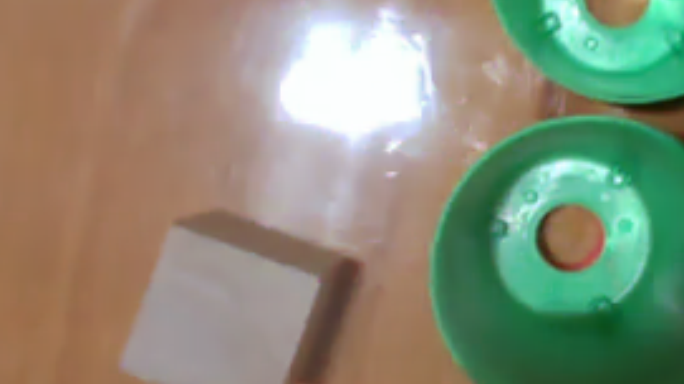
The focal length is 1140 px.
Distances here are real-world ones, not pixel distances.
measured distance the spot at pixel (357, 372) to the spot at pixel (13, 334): 119 millimeters
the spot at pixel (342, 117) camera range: 390 millimeters
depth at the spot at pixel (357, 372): 395 millimeters
